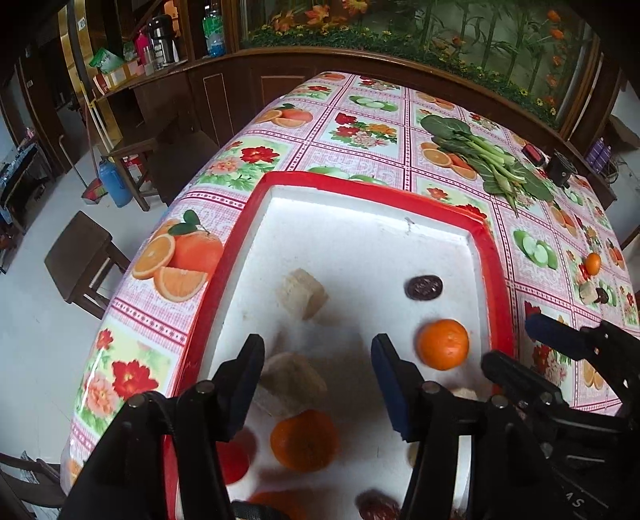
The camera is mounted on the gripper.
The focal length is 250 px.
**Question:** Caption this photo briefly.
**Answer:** Robot grippers over a tray of fruit

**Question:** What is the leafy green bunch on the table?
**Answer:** Leafy green vegetables

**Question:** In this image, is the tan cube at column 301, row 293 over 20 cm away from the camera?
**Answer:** No.

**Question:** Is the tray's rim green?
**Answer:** No, it's red.

